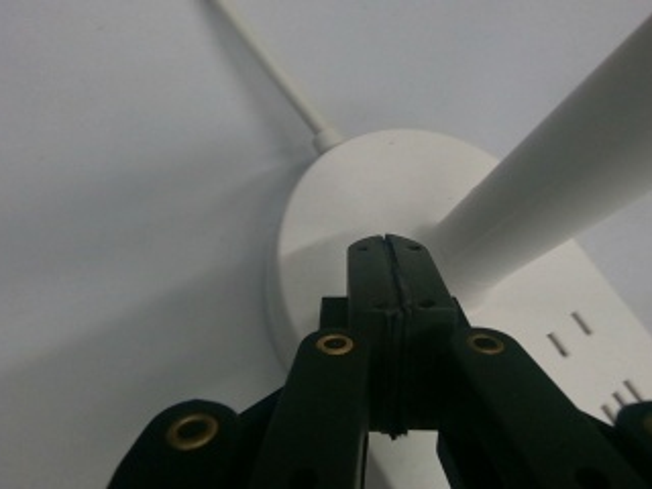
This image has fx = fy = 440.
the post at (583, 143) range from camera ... 69 mm
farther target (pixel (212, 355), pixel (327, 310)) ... pixel (212, 355)
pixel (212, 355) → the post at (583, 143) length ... 110 mm
